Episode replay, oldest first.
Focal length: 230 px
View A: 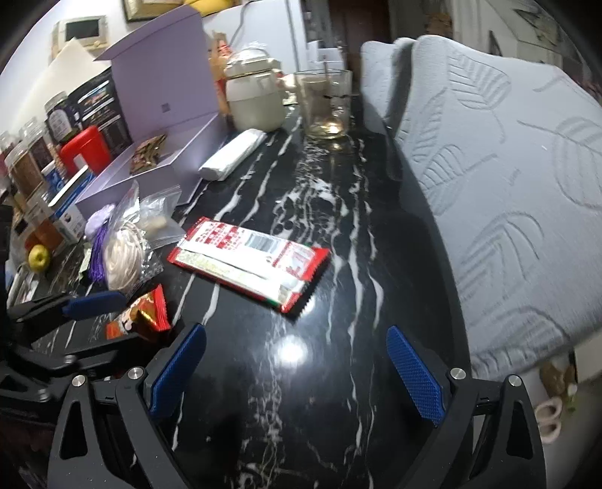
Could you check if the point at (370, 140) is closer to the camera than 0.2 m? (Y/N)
N
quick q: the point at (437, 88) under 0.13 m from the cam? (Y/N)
N
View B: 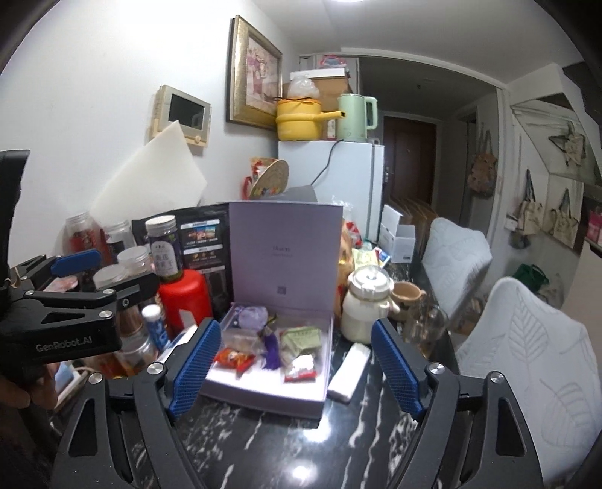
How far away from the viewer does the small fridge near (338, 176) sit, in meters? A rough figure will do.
Maybe 1.03 m.
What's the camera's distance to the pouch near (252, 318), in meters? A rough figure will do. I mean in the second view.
Close to 0.44 m.
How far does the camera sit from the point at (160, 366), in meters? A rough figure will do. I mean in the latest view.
Estimated at 0.08 m.
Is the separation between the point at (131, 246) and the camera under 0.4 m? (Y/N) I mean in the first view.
Y
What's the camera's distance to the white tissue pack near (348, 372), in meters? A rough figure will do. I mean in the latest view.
I'd say 0.37 m.
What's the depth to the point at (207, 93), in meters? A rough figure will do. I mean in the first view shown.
It's about 0.33 m away.
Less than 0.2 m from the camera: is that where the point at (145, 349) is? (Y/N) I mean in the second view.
N
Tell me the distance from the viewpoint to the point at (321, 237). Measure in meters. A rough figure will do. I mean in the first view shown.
I'd say 0.19 m.
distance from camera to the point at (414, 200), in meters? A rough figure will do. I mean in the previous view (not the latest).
The point at (414, 200) sits about 0.21 m away.
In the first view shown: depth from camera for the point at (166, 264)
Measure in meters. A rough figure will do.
About 0.20 m from the camera.
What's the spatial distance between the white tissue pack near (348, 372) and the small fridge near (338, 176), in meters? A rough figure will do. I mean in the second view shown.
It's about 0.88 m.
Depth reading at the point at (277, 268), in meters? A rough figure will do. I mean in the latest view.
0.47 m or so.
